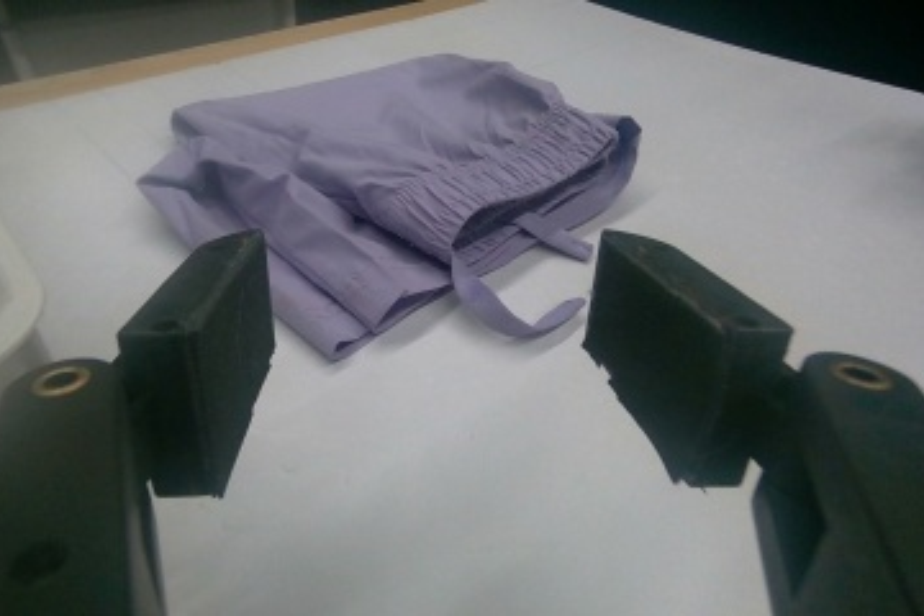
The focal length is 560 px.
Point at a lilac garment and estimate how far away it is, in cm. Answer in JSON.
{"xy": [409, 168], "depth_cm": 24.9}
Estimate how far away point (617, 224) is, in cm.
28.4
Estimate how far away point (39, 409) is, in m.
0.068
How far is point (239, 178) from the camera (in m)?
0.247
